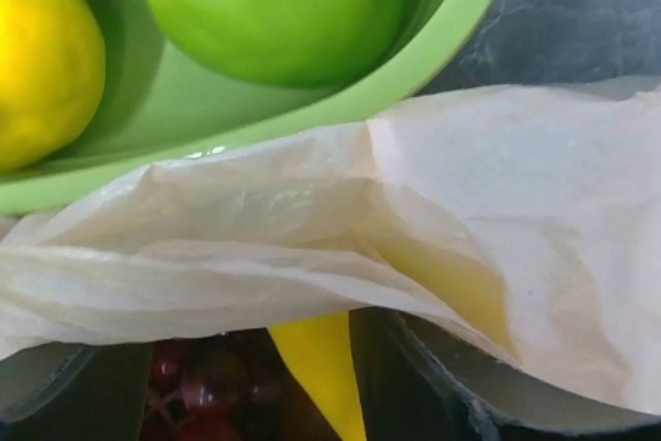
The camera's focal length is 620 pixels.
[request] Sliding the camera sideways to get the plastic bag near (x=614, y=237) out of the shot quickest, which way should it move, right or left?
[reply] left
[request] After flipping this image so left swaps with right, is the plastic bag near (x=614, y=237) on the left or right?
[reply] left
